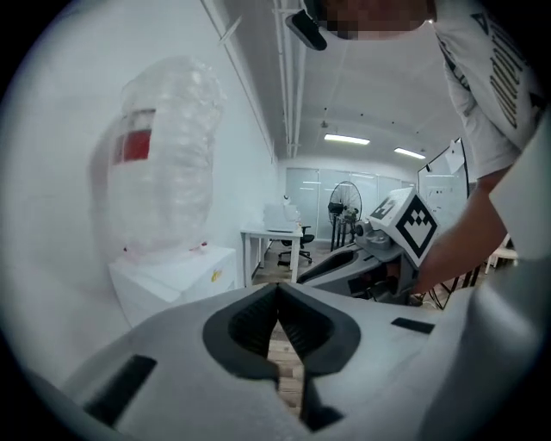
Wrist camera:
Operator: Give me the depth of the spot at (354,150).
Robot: 339.5 centimeters
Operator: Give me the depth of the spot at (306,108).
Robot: 251.8 centimeters
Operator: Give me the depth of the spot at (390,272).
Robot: 11.5 centimeters
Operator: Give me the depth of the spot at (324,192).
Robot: 370.0 centimeters
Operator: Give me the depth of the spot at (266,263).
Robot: 234.1 centimeters
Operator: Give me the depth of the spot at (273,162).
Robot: 293.9 centimeters
